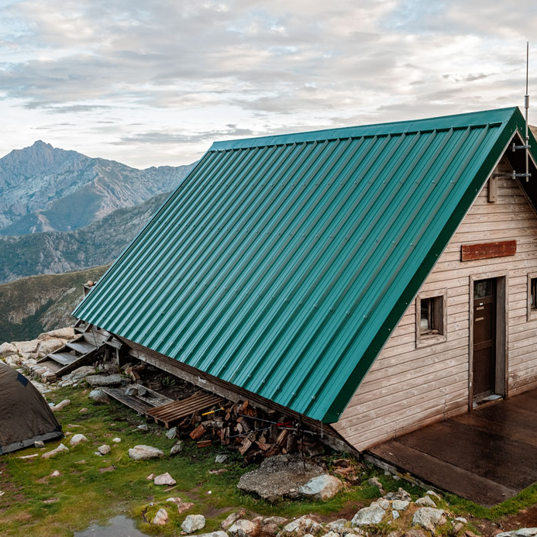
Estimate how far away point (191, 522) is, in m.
7.30
